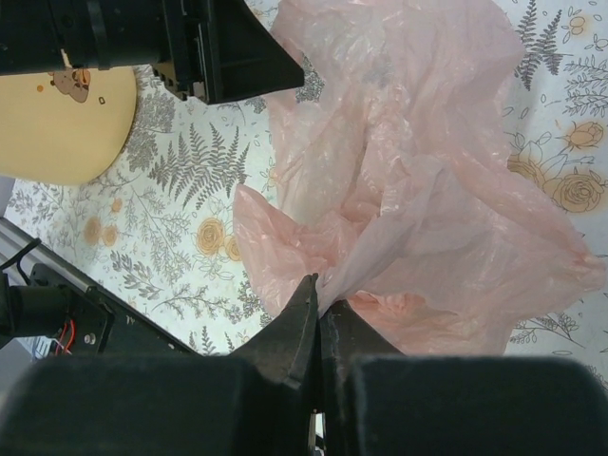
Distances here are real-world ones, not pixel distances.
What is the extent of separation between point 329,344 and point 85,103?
0.495 meters

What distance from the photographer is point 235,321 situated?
39.9 cm

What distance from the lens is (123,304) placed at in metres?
0.495

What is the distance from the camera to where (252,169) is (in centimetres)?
41.8

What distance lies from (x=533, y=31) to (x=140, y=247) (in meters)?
0.446

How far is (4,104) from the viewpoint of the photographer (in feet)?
1.370

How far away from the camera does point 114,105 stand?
509mm

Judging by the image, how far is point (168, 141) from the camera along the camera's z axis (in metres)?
0.497

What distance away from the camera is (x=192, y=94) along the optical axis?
0.265 m

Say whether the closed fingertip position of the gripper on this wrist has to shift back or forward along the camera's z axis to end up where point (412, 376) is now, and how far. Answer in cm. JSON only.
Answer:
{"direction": "back", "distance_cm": 11.7}

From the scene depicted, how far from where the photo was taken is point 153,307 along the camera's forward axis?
0.464 metres

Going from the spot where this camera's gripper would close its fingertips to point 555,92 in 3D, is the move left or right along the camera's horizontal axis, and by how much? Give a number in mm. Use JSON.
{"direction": "right", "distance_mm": 171}

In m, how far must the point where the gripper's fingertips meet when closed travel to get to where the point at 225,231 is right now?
0.288

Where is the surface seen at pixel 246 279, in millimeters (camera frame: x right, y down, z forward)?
(-55, 50, 400)

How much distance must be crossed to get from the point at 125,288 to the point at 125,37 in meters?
0.331

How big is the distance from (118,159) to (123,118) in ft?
0.178

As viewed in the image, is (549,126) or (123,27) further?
(549,126)

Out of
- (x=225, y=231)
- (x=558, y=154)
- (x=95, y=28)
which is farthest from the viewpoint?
(x=225, y=231)

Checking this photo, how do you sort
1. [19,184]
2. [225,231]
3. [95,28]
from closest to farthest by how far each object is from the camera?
[95,28]
[225,231]
[19,184]

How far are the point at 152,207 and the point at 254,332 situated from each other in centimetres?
20.9

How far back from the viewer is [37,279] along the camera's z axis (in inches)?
23.08

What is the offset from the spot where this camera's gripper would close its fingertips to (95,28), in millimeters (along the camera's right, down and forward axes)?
(-121, -130, 82)

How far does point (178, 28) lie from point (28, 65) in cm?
8.2

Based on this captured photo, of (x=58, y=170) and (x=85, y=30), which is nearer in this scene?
(x=85, y=30)

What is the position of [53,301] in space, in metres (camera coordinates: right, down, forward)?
(-0.309, 0.091, 0.516)

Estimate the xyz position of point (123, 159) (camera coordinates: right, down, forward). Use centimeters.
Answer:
(-23.3, -8.9, 54.0)
